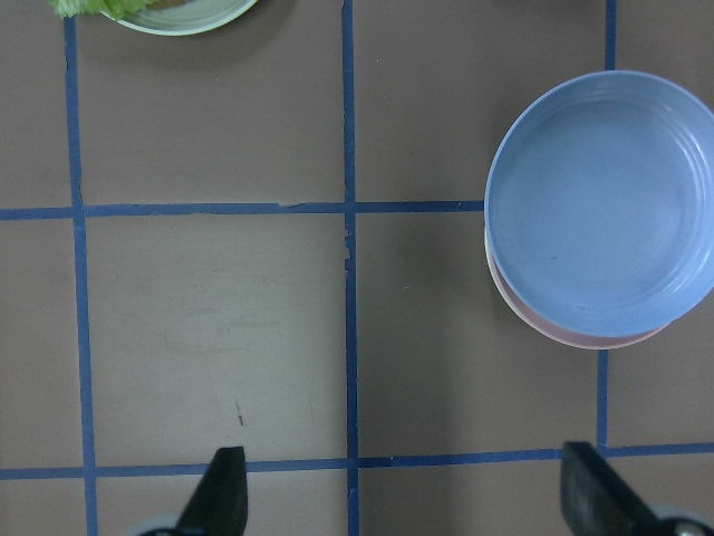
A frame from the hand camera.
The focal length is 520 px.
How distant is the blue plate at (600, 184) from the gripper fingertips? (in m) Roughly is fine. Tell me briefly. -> Close to 0.39 m.
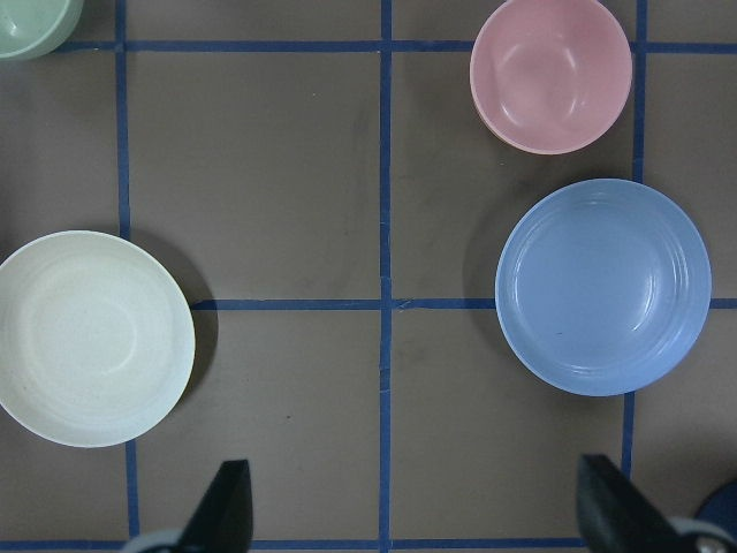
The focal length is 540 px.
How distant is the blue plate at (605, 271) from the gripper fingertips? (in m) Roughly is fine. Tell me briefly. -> Close to 0.41 m.
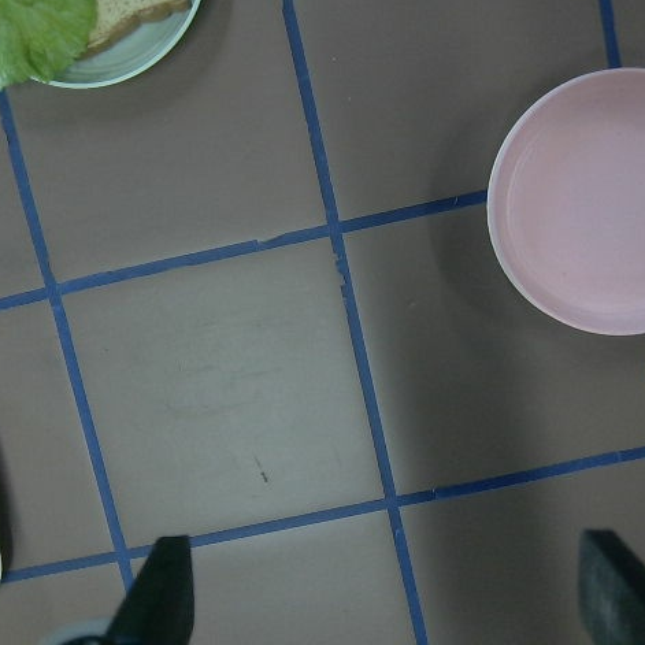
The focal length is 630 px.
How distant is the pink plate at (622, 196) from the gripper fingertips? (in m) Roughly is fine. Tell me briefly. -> Close to 0.44 m.
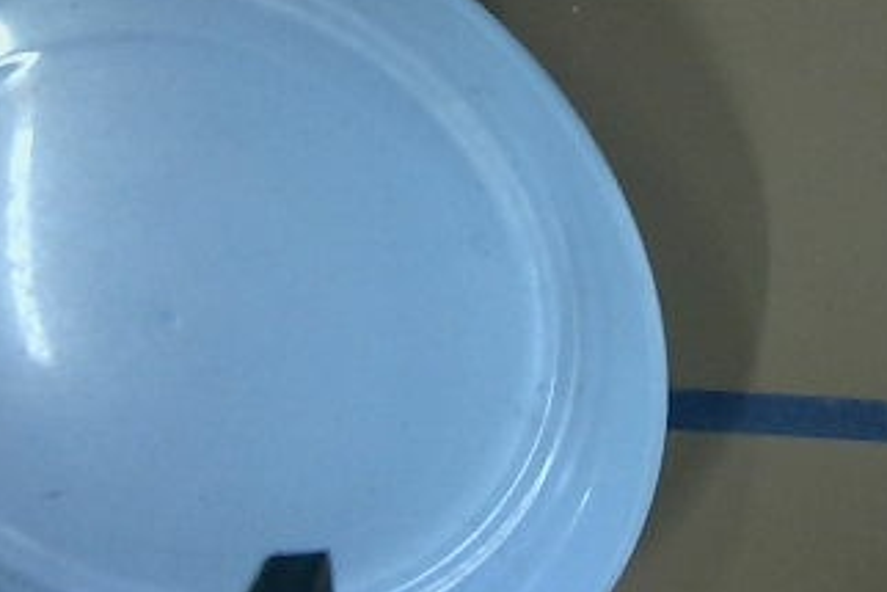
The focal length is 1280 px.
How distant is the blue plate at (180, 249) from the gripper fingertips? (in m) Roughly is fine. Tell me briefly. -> Close to 0.14 m.
